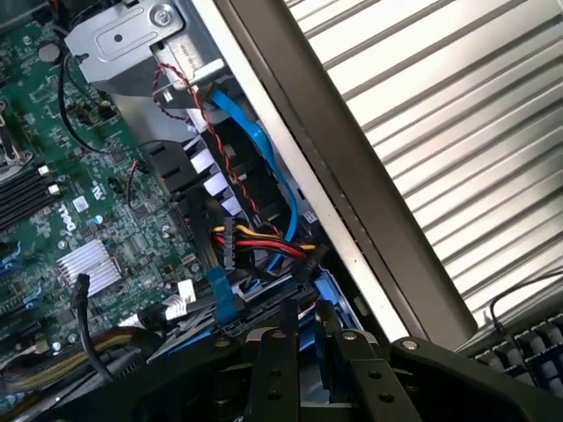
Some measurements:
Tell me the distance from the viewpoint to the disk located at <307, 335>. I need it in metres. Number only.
0.227
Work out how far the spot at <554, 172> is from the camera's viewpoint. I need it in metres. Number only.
0.371
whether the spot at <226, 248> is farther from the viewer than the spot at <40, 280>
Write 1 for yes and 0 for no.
0
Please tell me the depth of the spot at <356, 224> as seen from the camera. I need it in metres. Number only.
0.185
